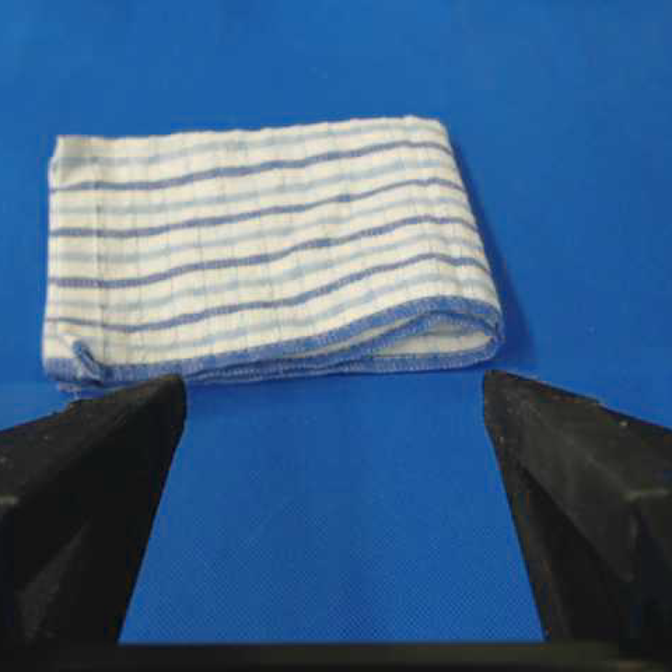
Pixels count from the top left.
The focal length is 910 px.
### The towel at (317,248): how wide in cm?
17.4 cm.

